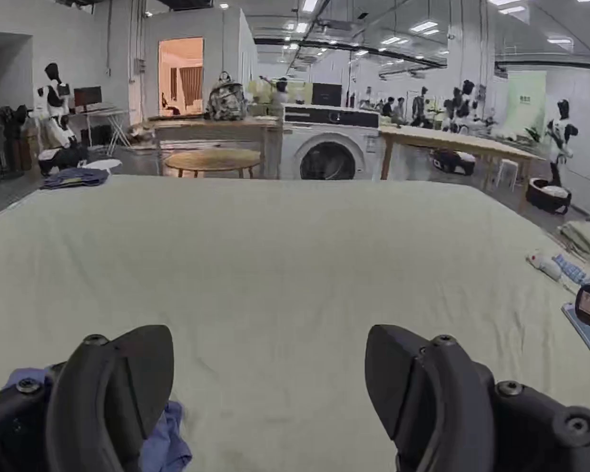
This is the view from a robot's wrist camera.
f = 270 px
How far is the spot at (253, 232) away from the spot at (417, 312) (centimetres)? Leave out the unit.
42.1
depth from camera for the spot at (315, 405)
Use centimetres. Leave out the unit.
30.4
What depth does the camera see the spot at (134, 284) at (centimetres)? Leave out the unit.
45.0
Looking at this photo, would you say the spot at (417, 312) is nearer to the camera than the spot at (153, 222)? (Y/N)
Y.
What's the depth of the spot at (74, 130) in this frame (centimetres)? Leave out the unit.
386.4
